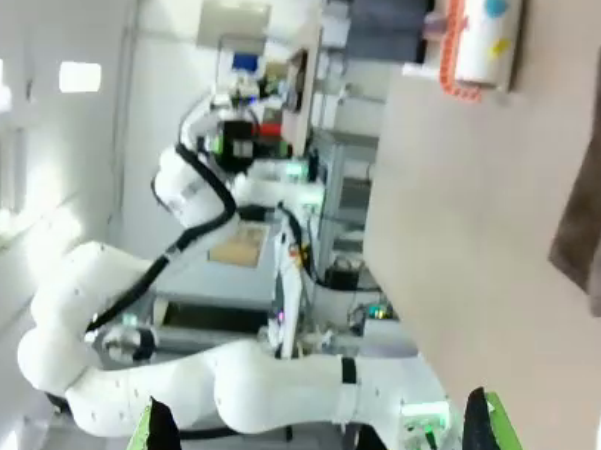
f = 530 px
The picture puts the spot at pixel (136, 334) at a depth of 232 cm.
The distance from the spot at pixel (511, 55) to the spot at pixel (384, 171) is 46 cm.
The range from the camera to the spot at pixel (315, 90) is 222 cm.
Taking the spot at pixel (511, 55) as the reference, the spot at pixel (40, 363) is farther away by 28 cm.
